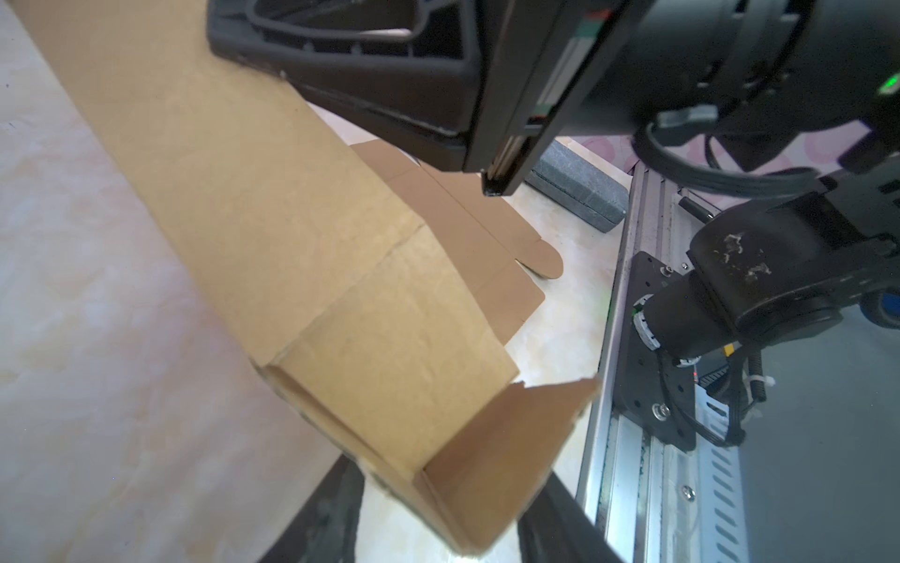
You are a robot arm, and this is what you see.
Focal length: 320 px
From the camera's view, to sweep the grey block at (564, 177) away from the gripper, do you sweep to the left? no
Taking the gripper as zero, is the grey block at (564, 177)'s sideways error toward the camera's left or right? right
